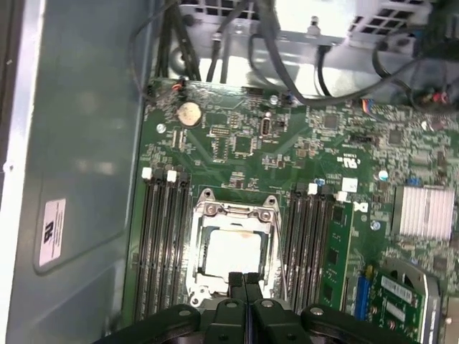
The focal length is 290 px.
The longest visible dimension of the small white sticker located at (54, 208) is 3 cm.
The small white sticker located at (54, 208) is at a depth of 14 cm.
